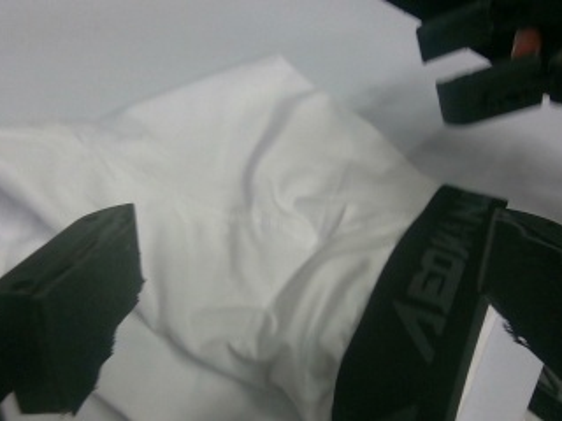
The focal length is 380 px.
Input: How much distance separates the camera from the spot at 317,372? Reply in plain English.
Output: 5.6 inches or so.
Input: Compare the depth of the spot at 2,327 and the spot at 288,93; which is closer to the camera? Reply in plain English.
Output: Should be the spot at 2,327.
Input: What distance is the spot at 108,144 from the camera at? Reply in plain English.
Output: Looks like 8.0 inches.
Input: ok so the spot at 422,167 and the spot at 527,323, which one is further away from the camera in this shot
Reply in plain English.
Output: I think the spot at 422,167.
